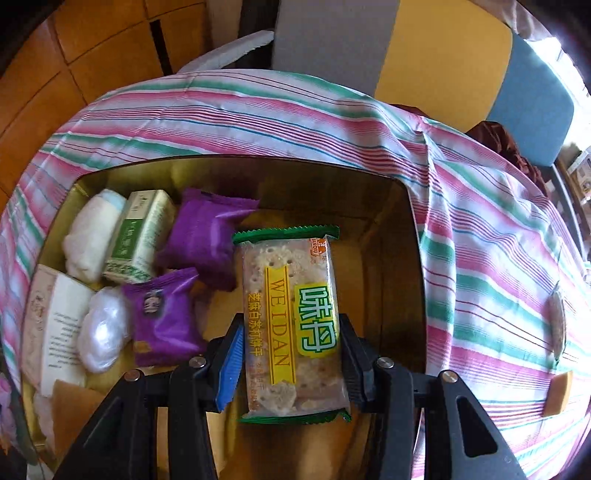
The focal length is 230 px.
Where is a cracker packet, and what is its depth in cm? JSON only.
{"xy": [294, 375], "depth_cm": 9.3}
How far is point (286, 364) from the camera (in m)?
0.095
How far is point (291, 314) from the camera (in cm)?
10.4
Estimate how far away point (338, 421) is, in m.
0.115
